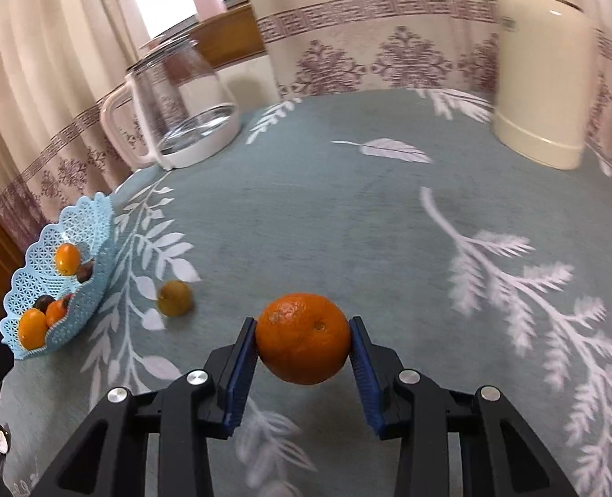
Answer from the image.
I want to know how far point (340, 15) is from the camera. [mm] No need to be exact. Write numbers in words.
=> Three hundred forty-nine millimetres.
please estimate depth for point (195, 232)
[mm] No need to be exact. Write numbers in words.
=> Two hundred forty-five millimetres.
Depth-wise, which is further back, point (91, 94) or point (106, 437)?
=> Point (91, 94).
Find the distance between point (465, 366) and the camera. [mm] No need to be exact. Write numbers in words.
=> One hundred fourteen millimetres.
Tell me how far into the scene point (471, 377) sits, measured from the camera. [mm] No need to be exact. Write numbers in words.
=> One hundred ten millimetres.
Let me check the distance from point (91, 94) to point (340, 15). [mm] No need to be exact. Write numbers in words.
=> Six hundred forty-four millimetres.
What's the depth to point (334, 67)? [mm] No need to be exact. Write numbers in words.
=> Four hundred twenty-three millimetres.
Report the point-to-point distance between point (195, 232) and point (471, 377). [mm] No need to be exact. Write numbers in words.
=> Two hundred forty-three millimetres.
